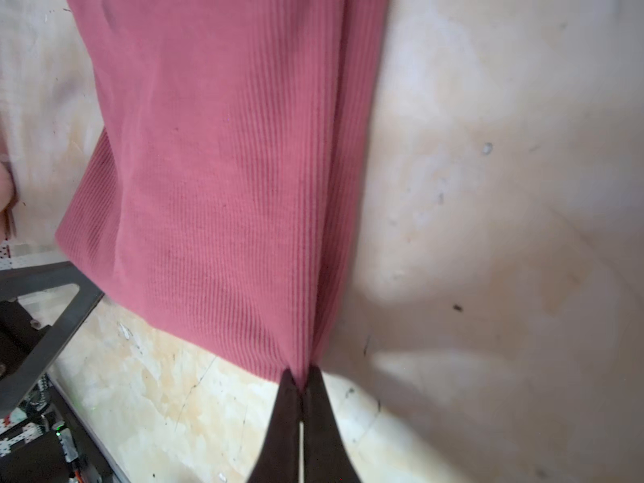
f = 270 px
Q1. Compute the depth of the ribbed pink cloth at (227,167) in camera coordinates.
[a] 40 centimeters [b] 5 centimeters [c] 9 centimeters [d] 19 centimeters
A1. c

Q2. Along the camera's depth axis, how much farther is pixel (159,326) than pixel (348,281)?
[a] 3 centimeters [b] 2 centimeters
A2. a

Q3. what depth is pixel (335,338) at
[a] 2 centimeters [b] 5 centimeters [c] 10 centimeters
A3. c

